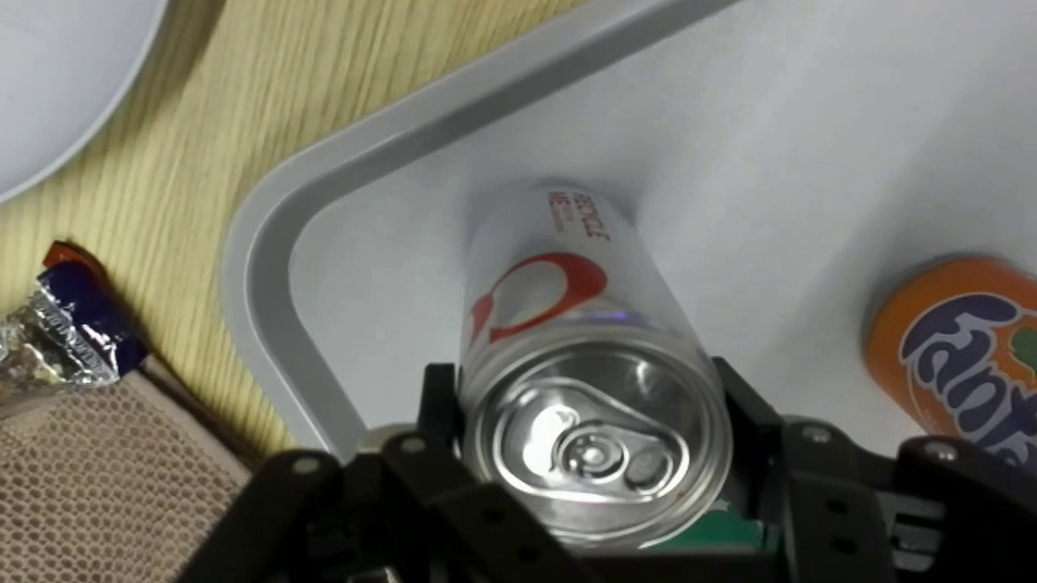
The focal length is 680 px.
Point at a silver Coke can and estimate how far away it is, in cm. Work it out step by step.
Location: (590, 391)
Edges: (461, 375), (710, 360)
Apparent size = √((710 - 461)² + (375 - 360)²) = 249 px
Actual size ≈ 5.2 cm
Depth = focal length · actual size / apparent size = 680 · 5.2 / 249 = 14.2 cm
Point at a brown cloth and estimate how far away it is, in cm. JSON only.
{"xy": [88, 487], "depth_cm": 27.4}
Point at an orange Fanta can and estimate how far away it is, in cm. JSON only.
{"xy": [952, 325], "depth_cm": 19.9}
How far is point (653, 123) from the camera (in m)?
0.214
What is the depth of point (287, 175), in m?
0.214
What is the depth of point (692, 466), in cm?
14.0
